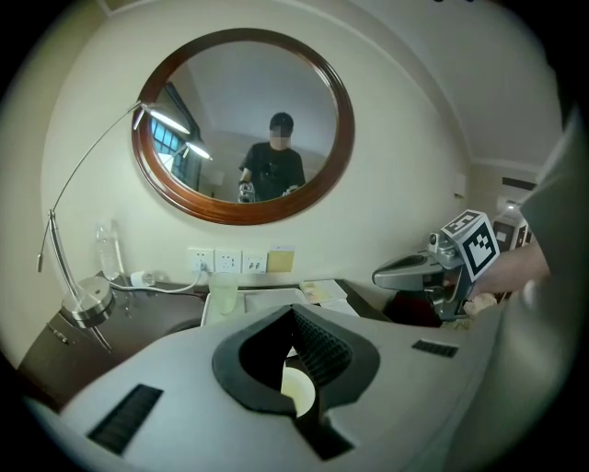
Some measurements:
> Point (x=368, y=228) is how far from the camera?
About 0.648m
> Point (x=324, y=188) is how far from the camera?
About 0.494m
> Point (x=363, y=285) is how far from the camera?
About 0.774m
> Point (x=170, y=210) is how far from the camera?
About 0.358m
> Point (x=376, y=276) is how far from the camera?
About 0.191m
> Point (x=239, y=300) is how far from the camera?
About 0.395m
